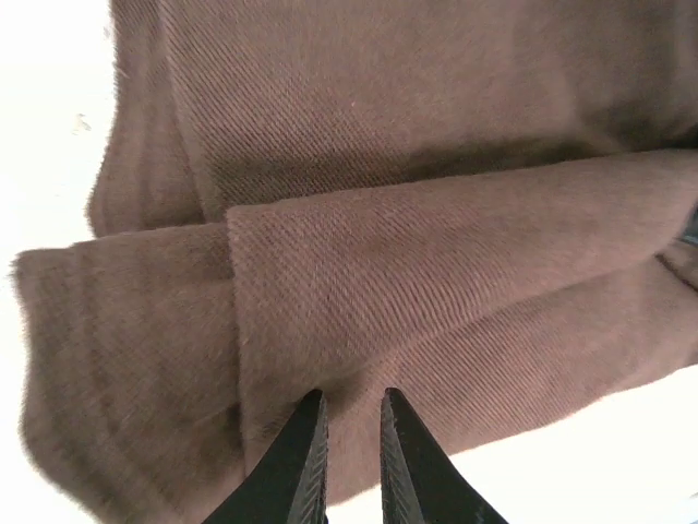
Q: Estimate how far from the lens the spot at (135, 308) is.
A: About 0.09 m.
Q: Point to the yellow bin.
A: Yellow bin not visible.
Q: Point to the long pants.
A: (436, 262)
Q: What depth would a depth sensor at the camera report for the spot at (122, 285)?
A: About 0.09 m.
